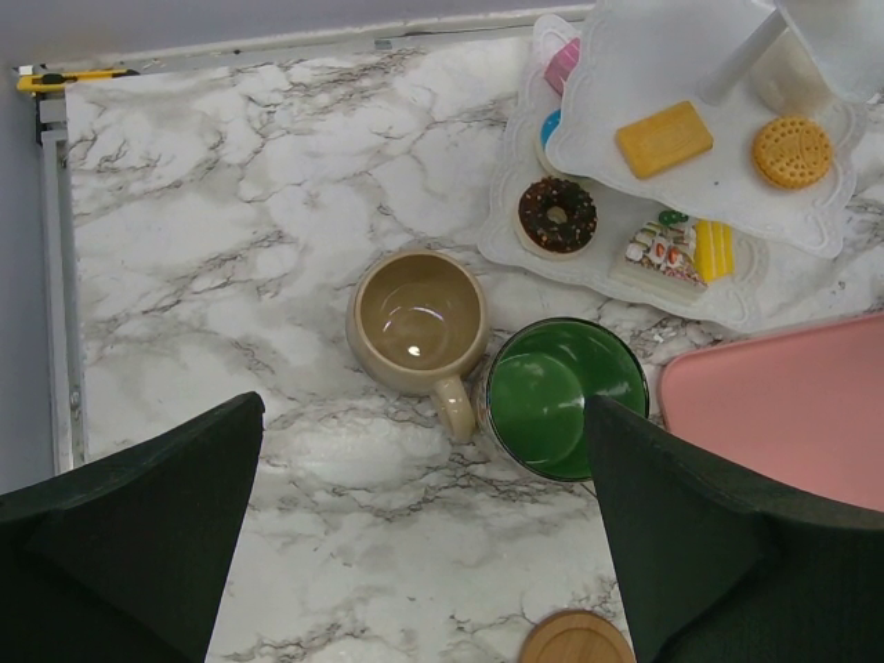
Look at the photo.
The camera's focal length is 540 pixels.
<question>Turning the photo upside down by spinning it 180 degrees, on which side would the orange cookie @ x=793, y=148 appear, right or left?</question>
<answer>Left.</answer>
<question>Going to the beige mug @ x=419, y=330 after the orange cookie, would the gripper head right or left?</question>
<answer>Left.</answer>
